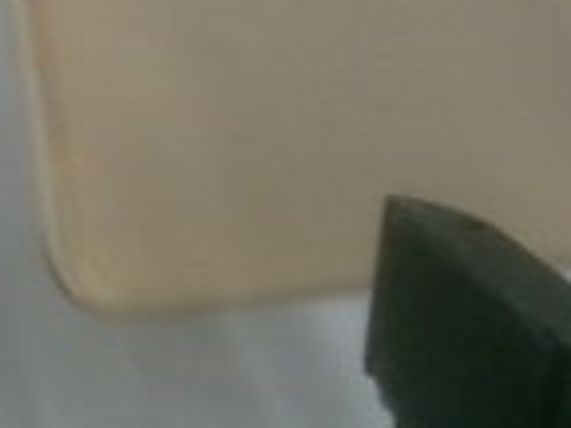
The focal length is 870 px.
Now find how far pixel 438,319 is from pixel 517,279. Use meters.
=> 0.009 m.
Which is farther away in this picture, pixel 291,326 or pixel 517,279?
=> Pixel 291,326.
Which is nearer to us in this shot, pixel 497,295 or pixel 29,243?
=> Pixel 497,295.
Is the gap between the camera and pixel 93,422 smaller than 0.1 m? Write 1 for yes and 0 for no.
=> 0
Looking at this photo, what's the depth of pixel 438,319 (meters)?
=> 0.095 m.
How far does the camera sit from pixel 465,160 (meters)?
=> 0.132 m.
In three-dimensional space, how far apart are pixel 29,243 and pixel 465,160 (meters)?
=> 0.099 m.
